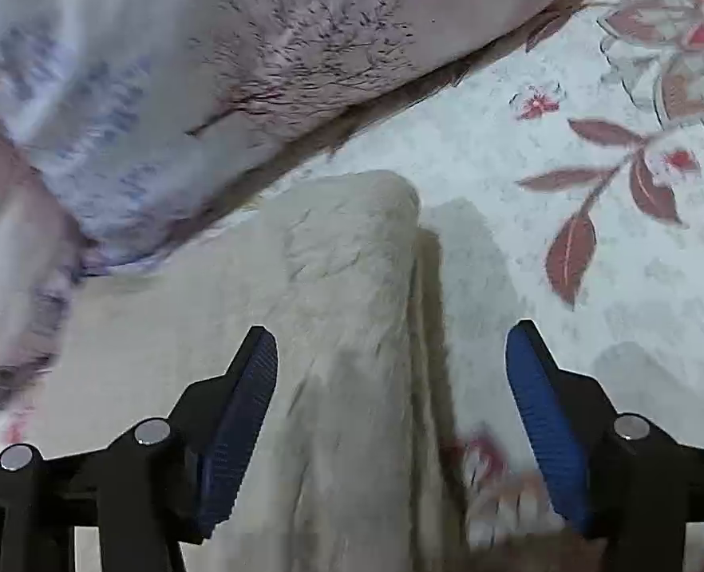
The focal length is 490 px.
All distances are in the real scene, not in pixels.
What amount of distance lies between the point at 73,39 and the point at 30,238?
0.172 meters

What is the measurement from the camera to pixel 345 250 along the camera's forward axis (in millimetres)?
183

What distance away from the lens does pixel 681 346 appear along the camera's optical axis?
132mm

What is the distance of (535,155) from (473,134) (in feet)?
0.127

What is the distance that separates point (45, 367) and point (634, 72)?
1.558 ft

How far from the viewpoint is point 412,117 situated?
0.258 m

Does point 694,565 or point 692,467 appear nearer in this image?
point 692,467

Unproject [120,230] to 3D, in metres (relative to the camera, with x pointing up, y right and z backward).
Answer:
(0.034, -0.164, -0.319)

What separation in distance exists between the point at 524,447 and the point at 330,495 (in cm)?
6.4

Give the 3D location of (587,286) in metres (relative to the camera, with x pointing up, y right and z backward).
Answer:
(-0.002, 0.083, -0.161)

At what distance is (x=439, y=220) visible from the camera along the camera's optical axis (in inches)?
8.44

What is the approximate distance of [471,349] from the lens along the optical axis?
0.178 metres

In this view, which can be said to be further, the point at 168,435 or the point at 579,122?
the point at 579,122

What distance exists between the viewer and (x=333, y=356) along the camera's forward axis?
0.162 meters

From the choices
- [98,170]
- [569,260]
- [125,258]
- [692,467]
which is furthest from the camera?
[125,258]

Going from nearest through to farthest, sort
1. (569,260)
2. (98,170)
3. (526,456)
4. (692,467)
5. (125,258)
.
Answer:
(692,467) < (526,456) < (569,260) < (98,170) < (125,258)

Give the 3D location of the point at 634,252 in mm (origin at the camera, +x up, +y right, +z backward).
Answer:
(9, 101, -155)

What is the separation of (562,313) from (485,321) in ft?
0.096

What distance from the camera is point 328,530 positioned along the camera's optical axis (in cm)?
13.1

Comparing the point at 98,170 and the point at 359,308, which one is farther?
the point at 98,170

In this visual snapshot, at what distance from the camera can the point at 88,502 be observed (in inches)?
2.84

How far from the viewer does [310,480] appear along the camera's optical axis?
0.142 metres

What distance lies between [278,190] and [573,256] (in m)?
0.186
